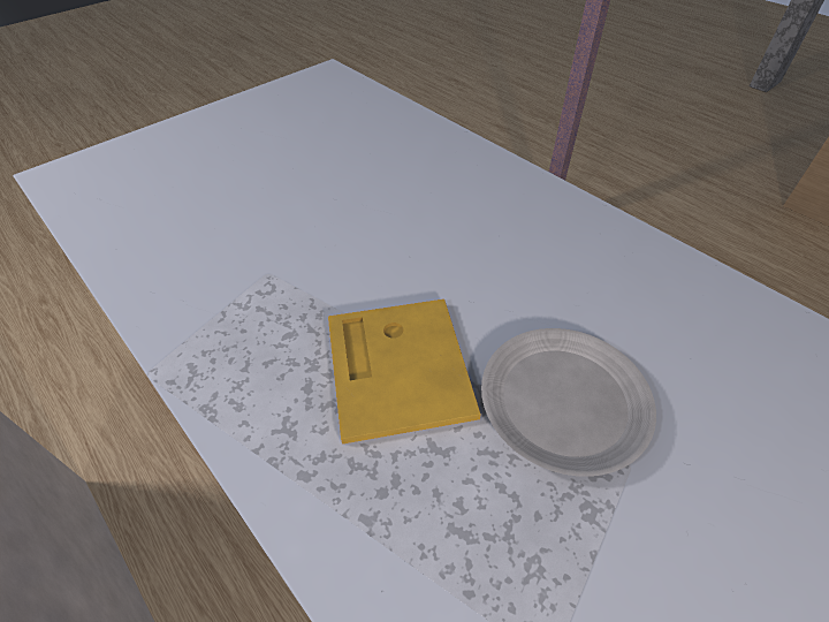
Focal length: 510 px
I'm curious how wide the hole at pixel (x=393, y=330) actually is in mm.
24
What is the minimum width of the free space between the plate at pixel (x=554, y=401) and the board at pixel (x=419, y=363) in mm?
6
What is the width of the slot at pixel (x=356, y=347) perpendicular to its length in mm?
26
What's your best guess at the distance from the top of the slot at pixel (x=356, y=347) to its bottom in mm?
7
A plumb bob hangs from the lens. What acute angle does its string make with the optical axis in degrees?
41
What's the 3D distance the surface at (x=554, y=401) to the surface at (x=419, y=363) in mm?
156
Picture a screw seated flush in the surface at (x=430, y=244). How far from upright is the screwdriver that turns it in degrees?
0
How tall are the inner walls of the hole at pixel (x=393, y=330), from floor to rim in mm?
6
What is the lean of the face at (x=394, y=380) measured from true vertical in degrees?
90
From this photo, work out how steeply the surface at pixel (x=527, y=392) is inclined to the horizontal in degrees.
0
